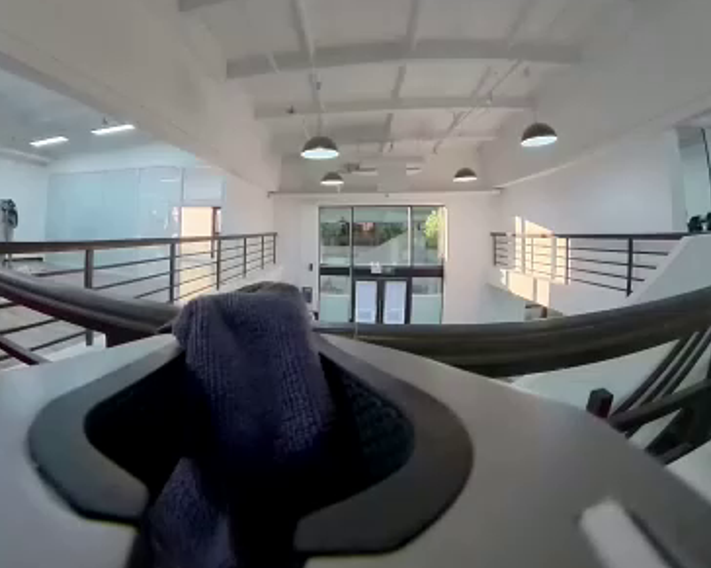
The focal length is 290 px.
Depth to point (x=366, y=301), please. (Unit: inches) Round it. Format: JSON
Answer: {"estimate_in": 296}
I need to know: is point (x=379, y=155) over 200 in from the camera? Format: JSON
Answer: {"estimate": true}
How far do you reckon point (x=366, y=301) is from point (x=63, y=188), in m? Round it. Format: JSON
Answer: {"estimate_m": 7.67}
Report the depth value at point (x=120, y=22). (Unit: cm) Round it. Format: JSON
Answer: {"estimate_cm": 123}
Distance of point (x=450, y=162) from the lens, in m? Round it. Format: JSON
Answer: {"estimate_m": 6.97}
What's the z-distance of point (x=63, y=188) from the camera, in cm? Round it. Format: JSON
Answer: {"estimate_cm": 420}
